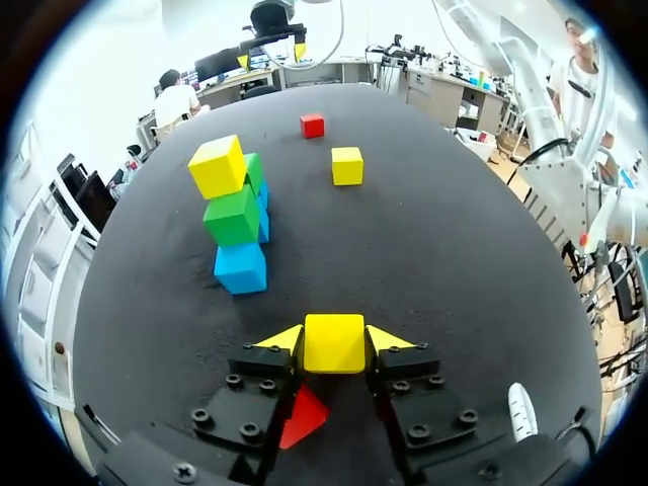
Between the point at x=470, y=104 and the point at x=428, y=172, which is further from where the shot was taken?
point at x=470, y=104
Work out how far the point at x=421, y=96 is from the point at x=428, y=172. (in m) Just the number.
1.877
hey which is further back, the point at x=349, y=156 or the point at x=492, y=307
point at x=349, y=156
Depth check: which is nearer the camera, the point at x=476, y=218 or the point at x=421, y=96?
point at x=476, y=218
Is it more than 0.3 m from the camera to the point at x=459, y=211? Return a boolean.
false
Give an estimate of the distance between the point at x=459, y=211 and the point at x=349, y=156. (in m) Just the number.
0.130
